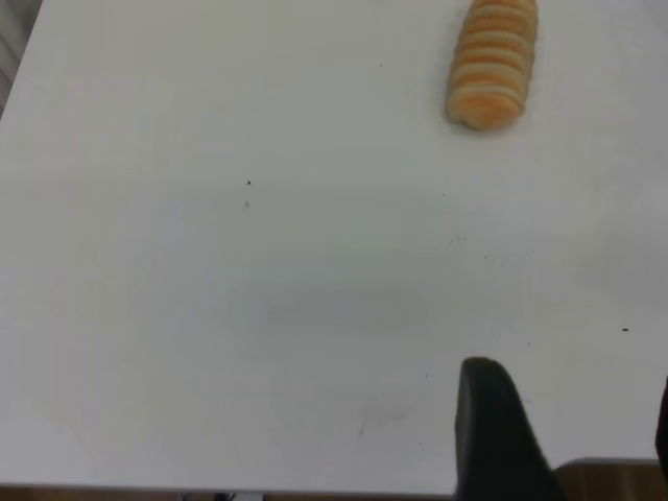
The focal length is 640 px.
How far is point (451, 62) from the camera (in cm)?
56.3
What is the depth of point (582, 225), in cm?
48.8
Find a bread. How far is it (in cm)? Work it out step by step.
Location: (493, 63)
Opposite edges: (454, 55), (533, 70)
Size in the image = √((533 - 454)² + (70 - 55)²) = 80 px
Actual size ≈ 6.5 cm
Depth = focal length · actual size / size in the image = 640 · 6.5 / 80 = 52.0 cm
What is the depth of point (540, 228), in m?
0.487
